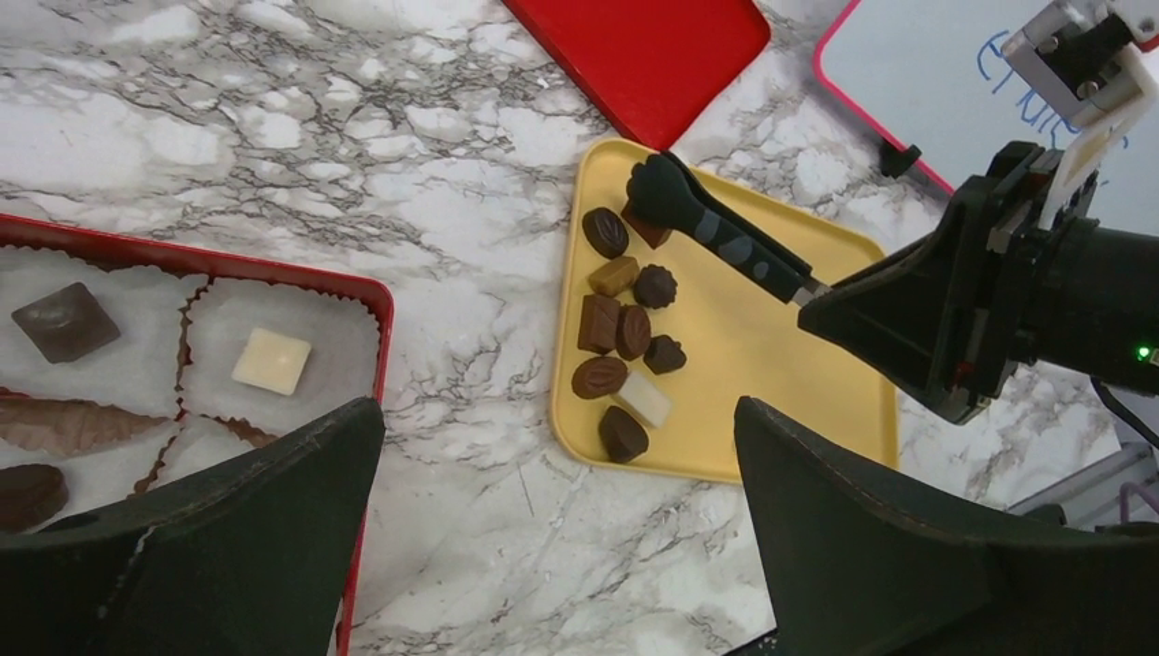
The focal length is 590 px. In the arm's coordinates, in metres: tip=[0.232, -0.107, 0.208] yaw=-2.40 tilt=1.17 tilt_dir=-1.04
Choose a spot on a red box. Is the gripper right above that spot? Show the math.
Red box: at (368, 294)
Spot straight below the gripper: (408, 451)
Gap right in the image ≈ -0.031 m
Gap up in the image ≈ 0.072 m
Image right, in the arm's axes = (cos(yaw), sin(yaw)) = (cos(-2.40), sin(-2.40)) = (-0.737, -0.675)
Image up, in the arm's axes = (-sin(yaw), cos(yaw)) = (0.675, -0.737)
Move = gap right × image right + gap up × image up = -0.031 × (-0.737, -0.675) + 0.072 × (0.675, -0.737) = (0.071, -0.032) m
Goal = tip + move = (0.232, -0.107) + (0.071, -0.032) = (0.303, -0.139) m
Distance to move = √(0.071² + (-0.032)²) = 0.078 m
Lined up (within 0.02 m)? 0.078 ≥ 0.02, so no
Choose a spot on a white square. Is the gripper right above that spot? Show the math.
White square: at (272, 361)
Spot straight below the gripper: (408, 451)
Gap right in the image ≈ -0.070 m
Gap up in the image ≈ 0.039 m
Image right, in the arm's axes = (cos(yaw), sin(yaw)) = (cos(-2.40), sin(-2.40)) = (-0.737, -0.675)
Image up, in the arm's axes = (-sin(yaw), cos(yaw)) = (0.675, -0.737)
Move = gap right × image right + gap up × image up = -0.070 × (-0.737, -0.675) + 0.039 × (0.675, -0.737) = (0.078, 0.019) m
Goal = tip + move = (0.232, -0.107) + (0.078, 0.019) = (0.310, -0.088) m
Distance to move = √(0.078² + 0.019²) = 0.080 m
Lined up (within 0.02 m)? 0.080 ≥ 0.02, so no
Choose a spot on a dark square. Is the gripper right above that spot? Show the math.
Dark square: at (64, 320)
Spot straight below the gripper: (408, 451)
Gap right in the image ≈ -0.149 m
Gap up in the image ≈ 0.049 m
Image right, in the arm's axes = (cos(yaw), sin(yaw)) = (cos(-2.40), sin(-2.40)) = (-0.737, -0.675)
Image up, in the arm's axes = (-sin(yaw), cos(yaw)) = (0.675, -0.737)
Move = gap right × image right + gap up × image up = -0.149 × (-0.737, -0.675) + 0.049 × (0.675, -0.737) = (0.143, 0.064) m
Goal = tip + move = (0.232, -0.107) + (0.143, 0.064) = (0.375, -0.043) m
Distance to move = √(0.143² + 0.064²) = 0.157 m
Lined up (within 0.02 m)? 0.157 ≥ 0.02, so no
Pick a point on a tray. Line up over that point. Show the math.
Tray: at (764, 357)
Spot straight below the gripper: (408, 451)
Gap right in the image ≈ 0.256 m
Gap up in the image ≈ 0.073 m
Image right, in the arm's axes = (cos(yaw), sin(yaw)) = (cos(-2.40), sin(-2.40)) = (-0.737, -0.675)
Image up, in the arm's axes = (-sin(yaw), cos(yaw)) = (0.675, -0.737)
Move = gap right × image right + gap up × image up = 0.256 × (-0.737, -0.675) + 0.073 × (0.675, -0.737) = (-0.139, -0.227) m
Goal = tip + move = (0.232, -0.107) + (-0.139, -0.227) = (0.093, -0.334) m
Distance to move = √((-0.139)² + (-0.227)²) = 0.266 m
Lined up before moving (within 0.02 m)? 0.266 ≥ 0.02, so no
